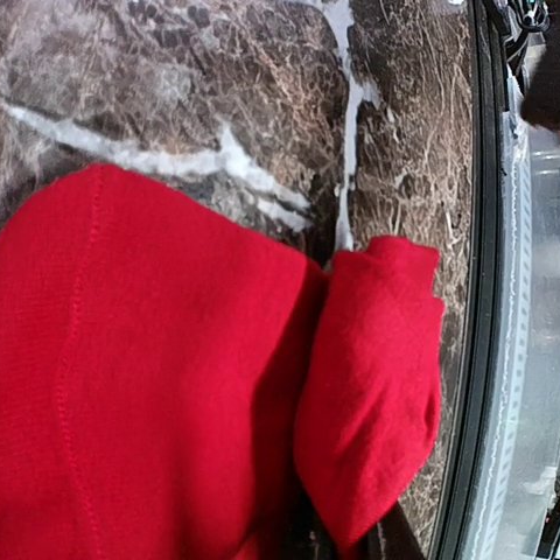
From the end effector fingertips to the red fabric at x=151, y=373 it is 5.9 cm.
